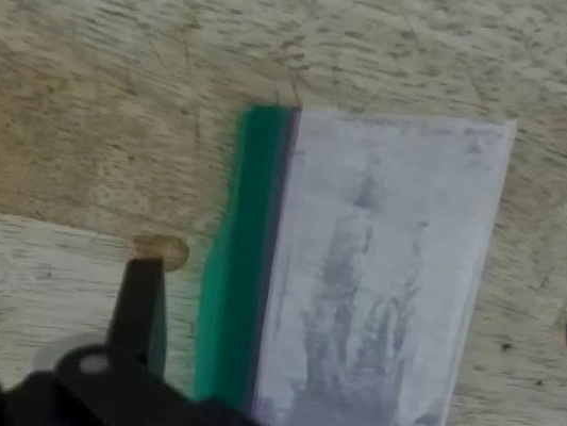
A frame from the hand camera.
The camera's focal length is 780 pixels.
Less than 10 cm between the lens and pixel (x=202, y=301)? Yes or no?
no
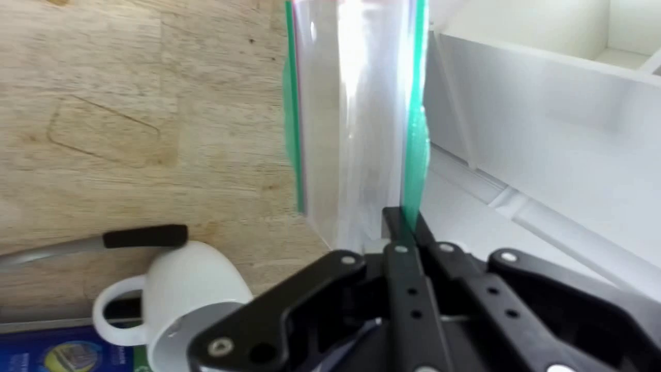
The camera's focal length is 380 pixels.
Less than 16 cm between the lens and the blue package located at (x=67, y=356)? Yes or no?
no
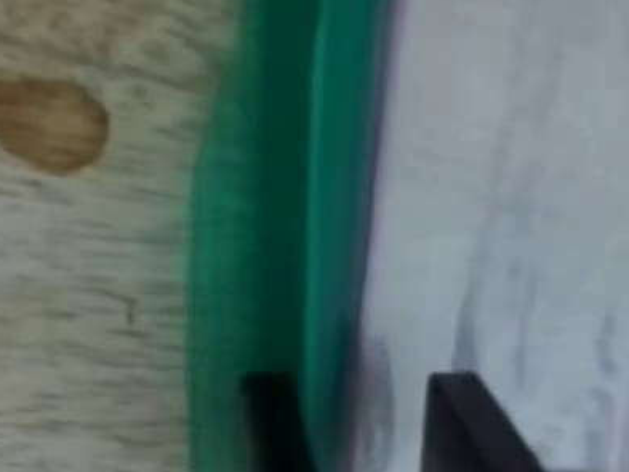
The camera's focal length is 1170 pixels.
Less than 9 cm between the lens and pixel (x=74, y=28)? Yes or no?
no
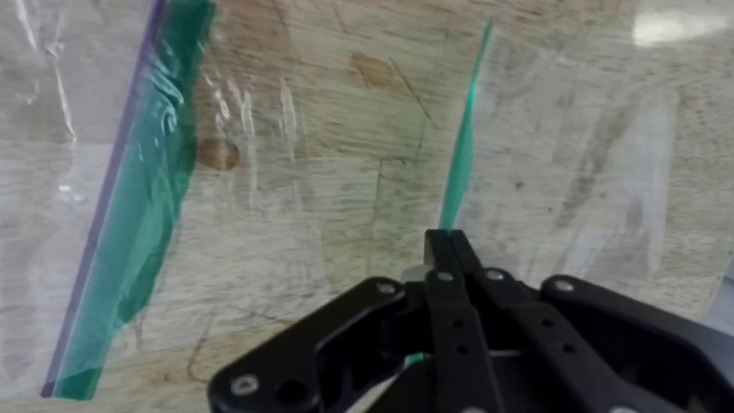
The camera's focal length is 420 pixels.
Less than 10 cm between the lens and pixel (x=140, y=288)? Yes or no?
no
